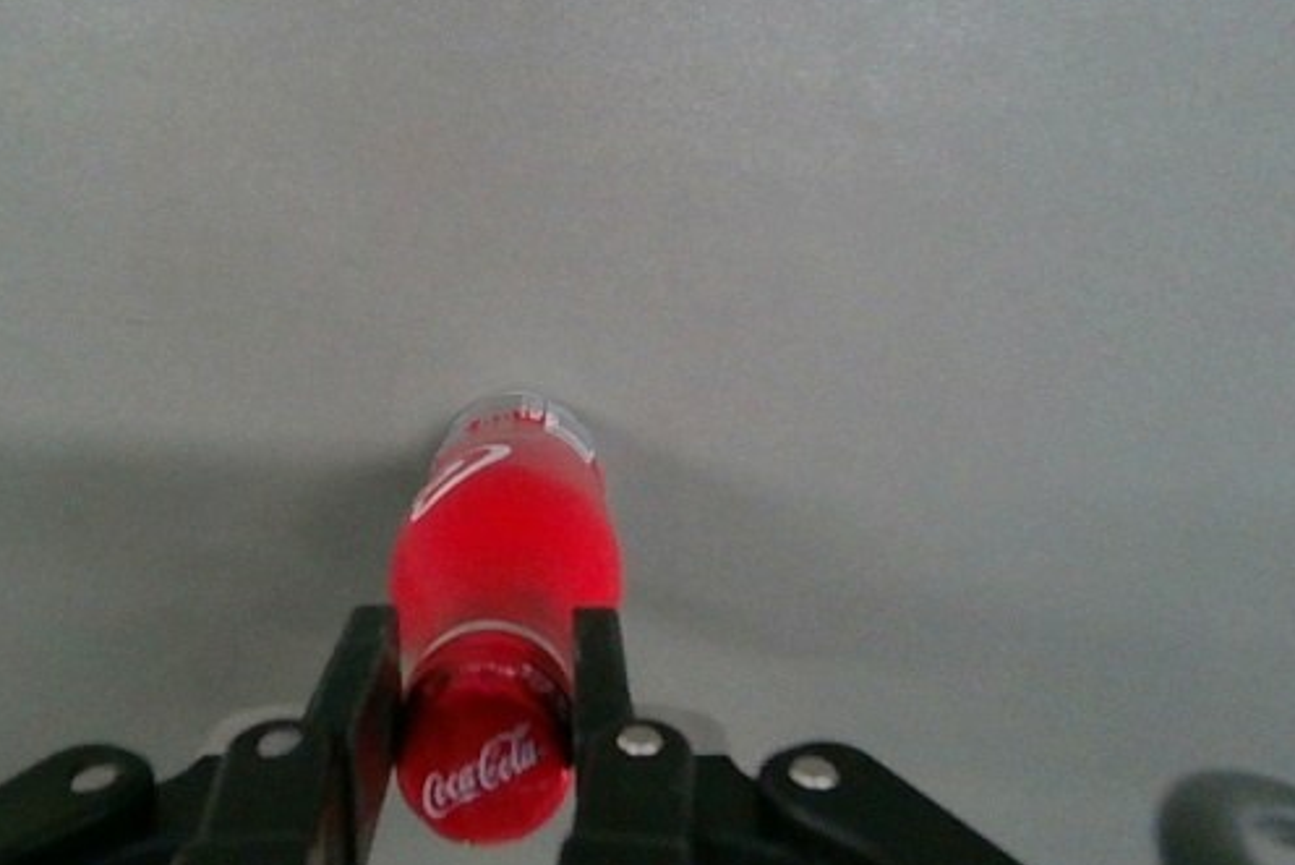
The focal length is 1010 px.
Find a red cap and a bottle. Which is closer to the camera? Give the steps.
Red cap: pixel (484, 761), depth ≈ 13.4 cm
Bottle: pixel (507, 544), depth ≈ 18.3 cm
Comparison: 13.4 < 18.3
Closer: red cap
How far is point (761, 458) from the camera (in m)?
0.33
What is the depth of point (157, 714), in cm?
33.7
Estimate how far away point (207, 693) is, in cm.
33.6
